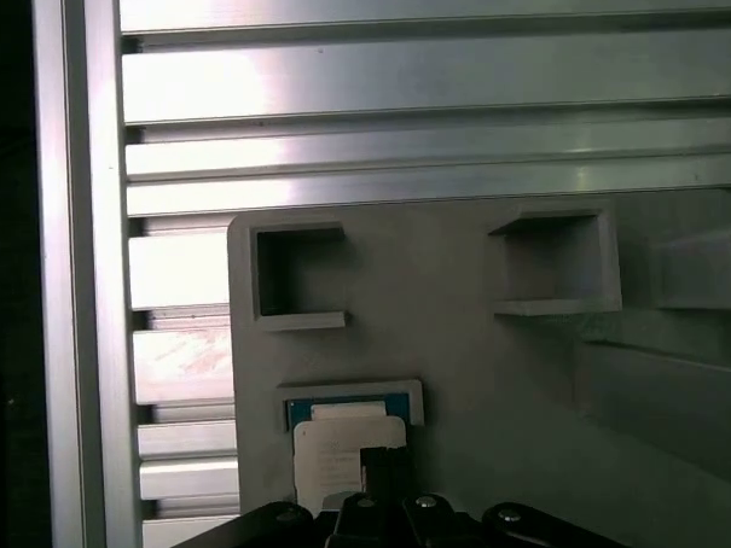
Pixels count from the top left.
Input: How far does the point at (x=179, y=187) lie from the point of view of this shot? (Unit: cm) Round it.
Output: about 20 cm
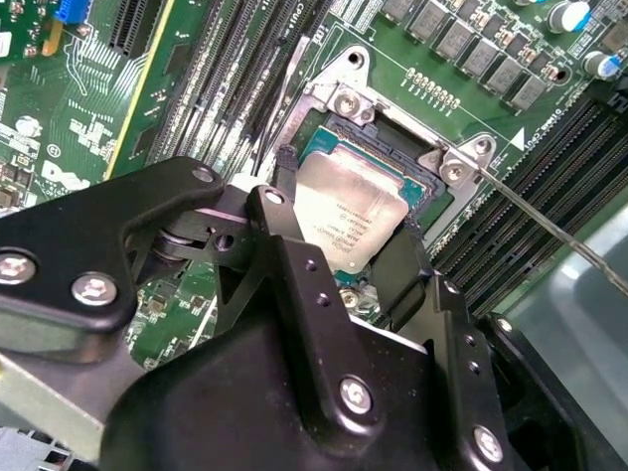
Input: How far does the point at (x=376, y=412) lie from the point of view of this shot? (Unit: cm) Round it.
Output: about 6 cm
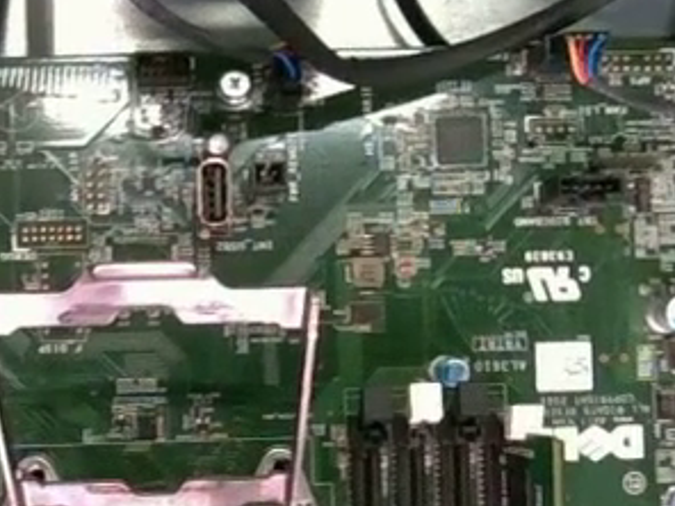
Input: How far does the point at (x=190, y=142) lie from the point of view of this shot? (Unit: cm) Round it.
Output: about 21 cm
